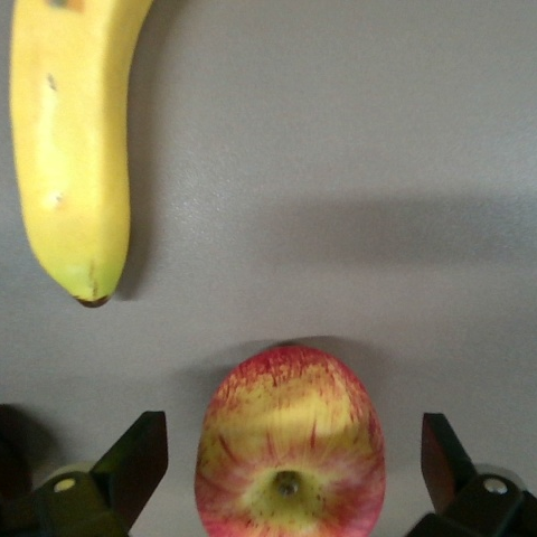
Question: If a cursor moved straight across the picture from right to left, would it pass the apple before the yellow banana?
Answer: yes

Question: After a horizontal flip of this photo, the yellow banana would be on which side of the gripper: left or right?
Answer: right

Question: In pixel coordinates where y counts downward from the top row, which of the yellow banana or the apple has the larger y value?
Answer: the apple

